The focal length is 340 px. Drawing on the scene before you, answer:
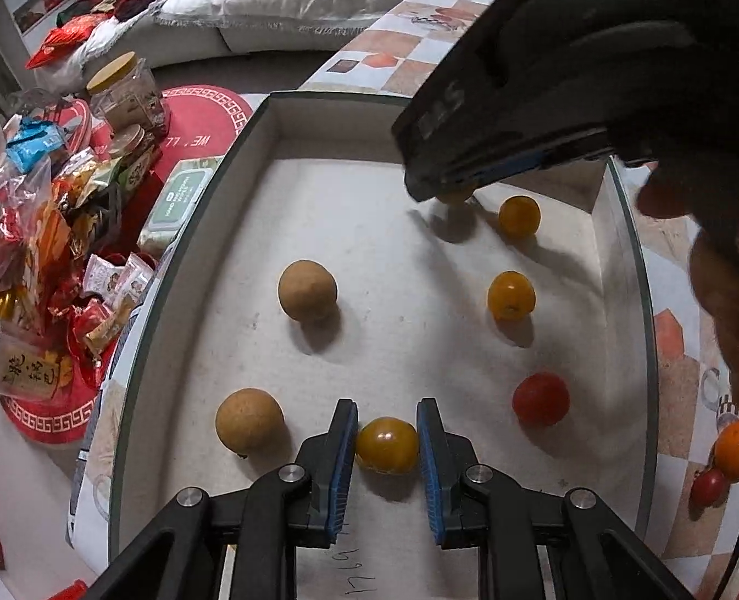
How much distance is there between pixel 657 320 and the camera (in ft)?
0.478

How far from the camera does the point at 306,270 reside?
0.431 feet

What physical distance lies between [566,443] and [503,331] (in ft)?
0.194

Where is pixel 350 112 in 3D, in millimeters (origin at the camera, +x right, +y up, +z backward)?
(-12, 109, -174)

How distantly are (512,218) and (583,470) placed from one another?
0.124 metres

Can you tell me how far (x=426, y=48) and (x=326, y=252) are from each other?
0.245m

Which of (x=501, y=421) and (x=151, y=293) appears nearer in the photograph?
(x=501, y=421)

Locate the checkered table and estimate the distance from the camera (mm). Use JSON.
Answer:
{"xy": [677, 386], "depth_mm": 130}

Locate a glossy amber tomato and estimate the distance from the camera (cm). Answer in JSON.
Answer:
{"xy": [387, 445], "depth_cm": 10.5}

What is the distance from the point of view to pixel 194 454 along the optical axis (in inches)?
4.83

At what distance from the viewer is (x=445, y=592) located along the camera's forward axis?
9.7 centimetres

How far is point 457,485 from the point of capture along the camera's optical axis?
71 mm

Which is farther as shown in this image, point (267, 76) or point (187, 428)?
point (267, 76)

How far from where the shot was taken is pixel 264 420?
11.0 centimetres

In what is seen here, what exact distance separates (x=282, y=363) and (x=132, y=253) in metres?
0.327

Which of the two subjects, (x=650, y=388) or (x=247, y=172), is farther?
(x=247, y=172)

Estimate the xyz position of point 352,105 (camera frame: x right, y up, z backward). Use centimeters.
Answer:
(-1.1, 11.1, -17.0)

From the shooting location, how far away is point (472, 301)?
0.148 metres

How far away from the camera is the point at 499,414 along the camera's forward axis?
12.7 centimetres
